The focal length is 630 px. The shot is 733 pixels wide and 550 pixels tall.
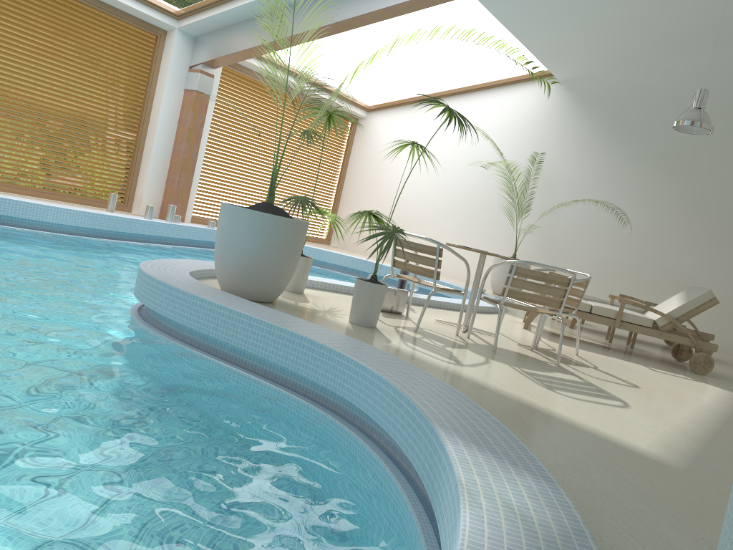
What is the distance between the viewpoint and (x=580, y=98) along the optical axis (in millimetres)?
11753

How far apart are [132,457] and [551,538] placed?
1.46m

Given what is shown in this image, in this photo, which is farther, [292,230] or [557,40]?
[557,40]

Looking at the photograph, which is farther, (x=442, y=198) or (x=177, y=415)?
(x=442, y=198)

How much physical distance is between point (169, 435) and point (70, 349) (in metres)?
1.16

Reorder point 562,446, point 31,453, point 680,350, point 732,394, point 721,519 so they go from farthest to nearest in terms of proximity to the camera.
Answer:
1. point 680,350
2. point 732,394
3. point 562,446
4. point 721,519
5. point 31,453

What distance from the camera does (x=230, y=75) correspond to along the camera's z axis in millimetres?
11719

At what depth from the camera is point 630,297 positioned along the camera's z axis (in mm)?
8912

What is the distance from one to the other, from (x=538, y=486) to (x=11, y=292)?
12.4ft

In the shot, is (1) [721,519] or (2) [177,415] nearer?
(1) [721,519]

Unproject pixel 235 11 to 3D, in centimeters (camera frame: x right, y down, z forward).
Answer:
(-196, -395, 950)

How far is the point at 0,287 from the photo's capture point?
435cm

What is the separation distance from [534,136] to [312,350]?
10.0 metres

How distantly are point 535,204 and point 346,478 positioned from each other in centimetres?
1039

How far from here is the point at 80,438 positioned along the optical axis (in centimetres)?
231

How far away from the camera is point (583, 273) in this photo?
19.1ft

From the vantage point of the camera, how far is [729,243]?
10.2m

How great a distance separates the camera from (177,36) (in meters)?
10.2

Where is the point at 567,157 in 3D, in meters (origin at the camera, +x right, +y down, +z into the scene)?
(3.74, -2.19, 11.82)

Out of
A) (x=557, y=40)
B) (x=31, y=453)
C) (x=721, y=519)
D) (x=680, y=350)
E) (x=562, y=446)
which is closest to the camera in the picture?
(x=31, y=453)

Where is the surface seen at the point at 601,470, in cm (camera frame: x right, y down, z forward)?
(93, 77, 250)

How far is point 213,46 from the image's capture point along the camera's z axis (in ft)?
33.3

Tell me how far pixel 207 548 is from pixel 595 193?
10958 mm
